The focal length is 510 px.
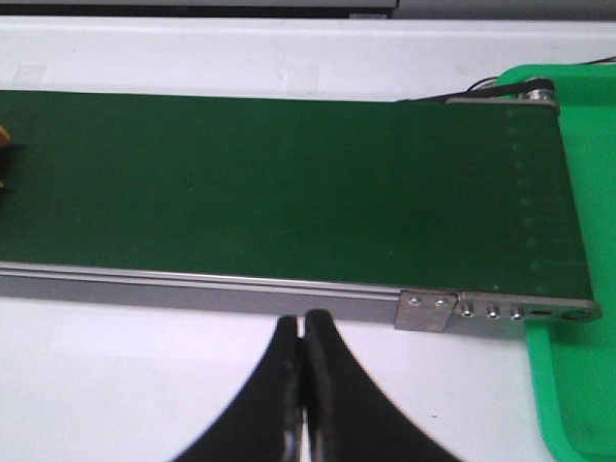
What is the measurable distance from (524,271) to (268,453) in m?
0.28

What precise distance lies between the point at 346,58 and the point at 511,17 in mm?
176

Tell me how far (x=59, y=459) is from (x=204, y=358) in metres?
0.11

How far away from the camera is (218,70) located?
0.50 m

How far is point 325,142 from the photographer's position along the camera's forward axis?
36.8 cm

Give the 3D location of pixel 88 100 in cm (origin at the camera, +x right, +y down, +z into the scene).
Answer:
(-17.3, -10.2, 39.7)

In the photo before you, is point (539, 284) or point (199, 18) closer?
point (539, 284)

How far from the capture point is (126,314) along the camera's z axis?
1.278 ft

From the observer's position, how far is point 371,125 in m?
0.37

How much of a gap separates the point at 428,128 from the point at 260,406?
322 millimetres

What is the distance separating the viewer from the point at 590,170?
42.1 cm

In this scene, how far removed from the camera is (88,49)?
1.700ft

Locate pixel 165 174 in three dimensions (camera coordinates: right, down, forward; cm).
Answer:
(-10.2, -4.1, 36.2)

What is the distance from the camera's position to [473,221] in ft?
1.09

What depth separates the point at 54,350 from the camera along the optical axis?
378mm

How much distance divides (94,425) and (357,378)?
1.071 ft

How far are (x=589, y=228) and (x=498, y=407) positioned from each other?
0.16m

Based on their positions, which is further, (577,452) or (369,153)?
(369,153)

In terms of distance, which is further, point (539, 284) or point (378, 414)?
point (539, 284)

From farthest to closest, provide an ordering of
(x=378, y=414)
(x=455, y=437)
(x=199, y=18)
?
(x=199, y=18)
(x=455, y=437)
(x=378, y=414)

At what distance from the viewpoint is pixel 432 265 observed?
0.32 metres

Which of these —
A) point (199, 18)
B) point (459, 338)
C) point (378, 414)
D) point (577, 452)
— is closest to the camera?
point (378, 414)

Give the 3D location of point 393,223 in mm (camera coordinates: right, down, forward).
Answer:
(56, -5, 334)
